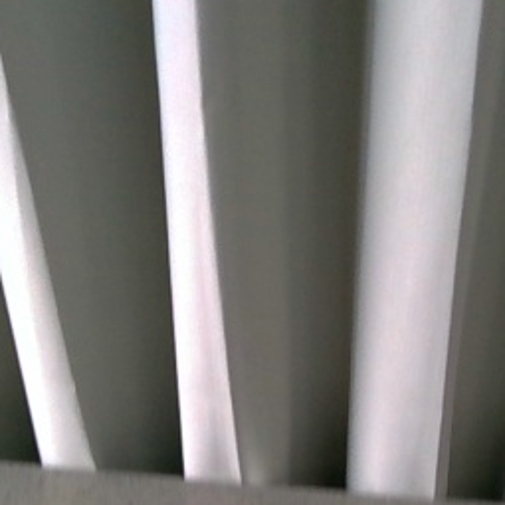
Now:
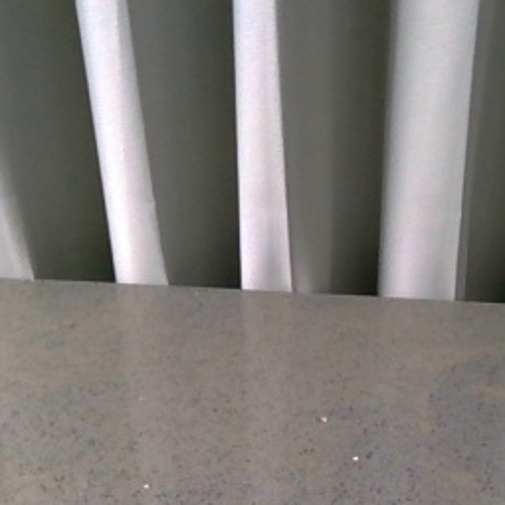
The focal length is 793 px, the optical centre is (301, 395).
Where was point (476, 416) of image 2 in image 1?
out of view
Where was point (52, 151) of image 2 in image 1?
out of view
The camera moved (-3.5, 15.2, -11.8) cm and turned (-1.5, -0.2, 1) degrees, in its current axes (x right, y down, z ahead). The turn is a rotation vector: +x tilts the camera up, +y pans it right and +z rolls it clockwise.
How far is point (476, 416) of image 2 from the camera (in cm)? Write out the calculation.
Match in image 1: out of view, so can't triangulate
Depth ≈ 57.2 cm
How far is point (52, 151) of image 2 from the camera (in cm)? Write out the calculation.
Match in image 1: out of view, so can't triangulate
Depth ≈ 71.7 cm
